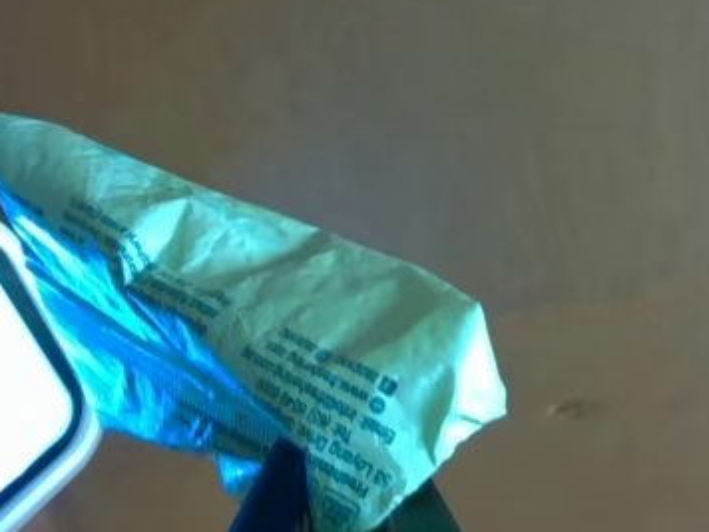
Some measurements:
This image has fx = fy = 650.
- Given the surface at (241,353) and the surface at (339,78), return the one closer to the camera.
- the surface at (241,353)
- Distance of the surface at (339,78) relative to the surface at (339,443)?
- 6.1 inches
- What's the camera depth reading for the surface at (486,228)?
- 8.5 inches
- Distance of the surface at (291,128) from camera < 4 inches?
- nope
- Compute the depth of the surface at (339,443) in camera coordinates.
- 3.2 inches
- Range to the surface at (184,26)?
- 8.7 inches
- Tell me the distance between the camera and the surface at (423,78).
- 8.1 inches
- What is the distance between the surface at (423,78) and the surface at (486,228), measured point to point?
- 2.1 inches
